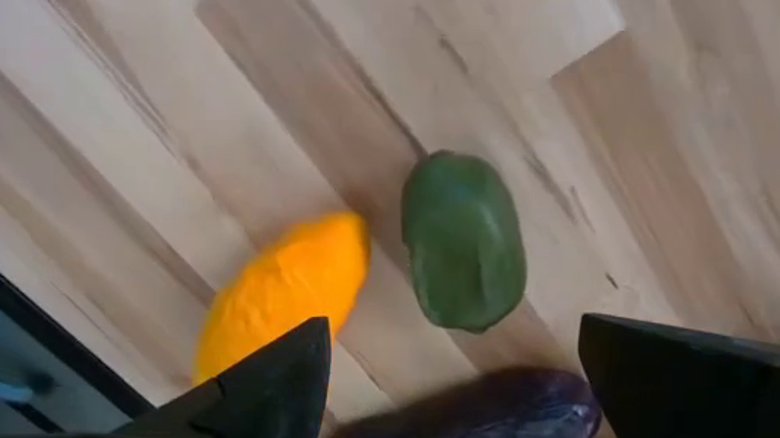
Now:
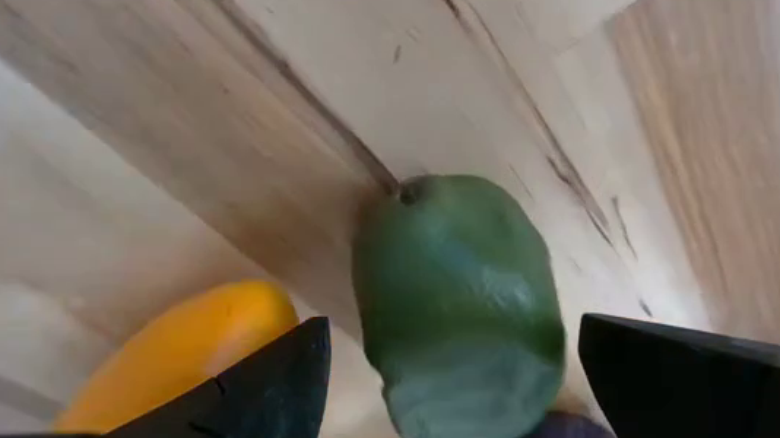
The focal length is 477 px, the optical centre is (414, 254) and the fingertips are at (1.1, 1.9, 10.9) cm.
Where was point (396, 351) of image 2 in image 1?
[421, 238]
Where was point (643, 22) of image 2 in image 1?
[575, 81]
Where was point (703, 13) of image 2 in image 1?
[610, 77]
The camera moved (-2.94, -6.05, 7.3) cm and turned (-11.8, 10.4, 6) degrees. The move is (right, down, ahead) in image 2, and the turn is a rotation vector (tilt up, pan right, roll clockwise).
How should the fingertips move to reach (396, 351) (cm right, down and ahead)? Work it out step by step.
In image 1: (421, 238)
Lens distortion: small
Corrected for the turn = (421, 238) rotated by (11.8, -10.4, -6) degrees = (325, 140)
Disparity in y = 140 - 351 = -211 px
Pixels from centre = 140 - 254 = -114 px
Depth = (focal length × move down - pixels from centre × move ahead) / disparity = (477 × (-6.05) - (-114) × 7.3) / (-211) = (-2885.85 - (-832.2)) / (-211) = -2053.65 / (-211) = 9.7 cm
Right of the camera = (x - centre x) × depth / focal length = (396 - 414) × 9.7 / 477 = -0.4 cm
Down from the camera = (y - centre y) × depth / focal length = (351 - 254) × 9.7 / 477 = 2.0 cm
From the fingertips = (right, down, depth) - fingertips = (-0.4, 2.0, 9.7) - (1.1, 1.9, 10.9) = (-1.5, 0.1, -1.2) cm
Between the fingers? yes
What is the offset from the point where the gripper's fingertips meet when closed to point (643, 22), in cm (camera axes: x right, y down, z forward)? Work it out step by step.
In image 1: (575, 81)
Lens distortion: small
Corrected for the turn = (575, 81) rotated by (11.8, -10.4, -6) degrees = (470, -44)
Disparity in x = 470 - 643 = -173 px
Pixels from centre = 470 - 414 = 56 px
Depth = (focal length × move right - pixels from centre × move ahead) / disparity = (477 × (-2.94) - 56 × 7.3) / (-173) = (-1402.38 - 408.8) / (-173) = -1811.18 / (-173) = 10.5 cm
Right of the camera = (x - centre x) × depth / focal length = (643 - 414) × 10.5 / 477 = 5.0 cm
Down from the camera = (y - centre y) × depth / focal length = (22 - 254) × 10.5 / 477 = -5.1 cm
From the fingertips = (right, down, depth) - fingertips = (5.0, -5.1, 10.5) - (1.1, 1.9, 10.9) = (3.9, -7.0, -0.4) cm
Between the fingers? no
